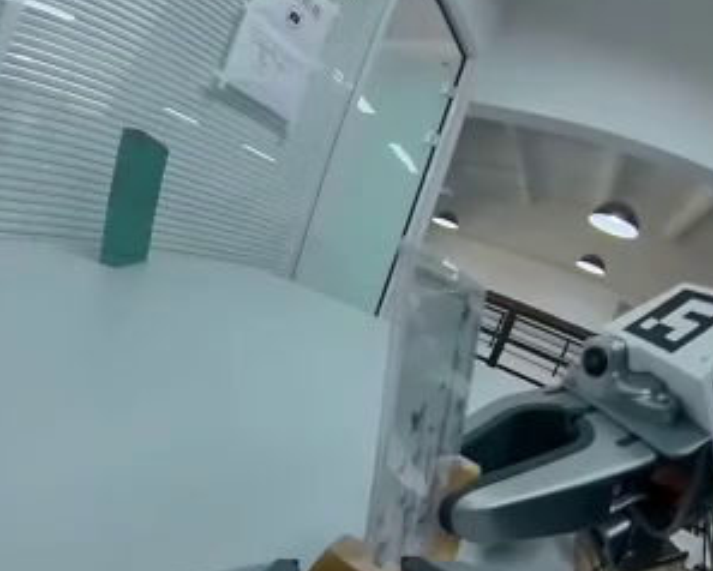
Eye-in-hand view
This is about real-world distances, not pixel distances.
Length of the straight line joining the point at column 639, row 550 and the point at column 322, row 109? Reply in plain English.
Going straight from the point at column 639, row 550 to the point at column 322, row 109 covers 1505 millimeters.
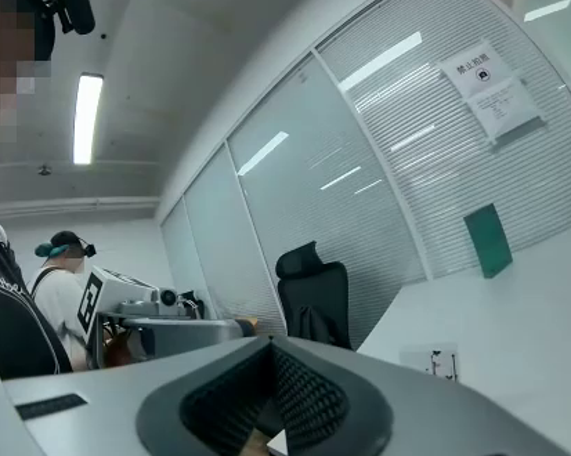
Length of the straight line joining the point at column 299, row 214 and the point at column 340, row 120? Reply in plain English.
Going straight from the point at column 299, row 214 to the point at column 340, row 120 covers 688 millimeters.
